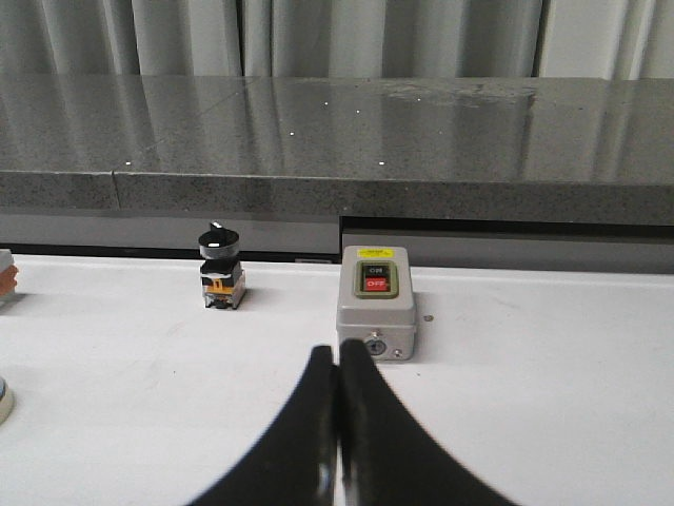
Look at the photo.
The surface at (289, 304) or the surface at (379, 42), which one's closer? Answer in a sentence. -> Of the surface at (379, 42) and the surface at (289, 304), nearest the camera position is the surface at (289, 304).
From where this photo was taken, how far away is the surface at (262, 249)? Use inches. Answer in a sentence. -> The depth at the surface at (262, 249) is 21.6 inches.
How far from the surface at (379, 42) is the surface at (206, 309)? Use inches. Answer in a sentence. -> In the real scene, the surface at (206, 309) and the surface at (379, 42) are separated by 28.9 inches, point to point.
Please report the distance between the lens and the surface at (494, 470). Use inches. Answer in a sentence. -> The surface at (494, 470) appears at a camera distance of 12.2 inches.
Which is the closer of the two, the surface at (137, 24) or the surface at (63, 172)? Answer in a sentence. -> Depth-wise, of the surface at (137, 24) and the surface at (63, 172), the nearer is the surface at (63, 172).
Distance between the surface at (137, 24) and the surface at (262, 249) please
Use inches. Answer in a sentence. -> The surface at (137, 24) and the surface at (262, 249) are 27.9 inches apart.
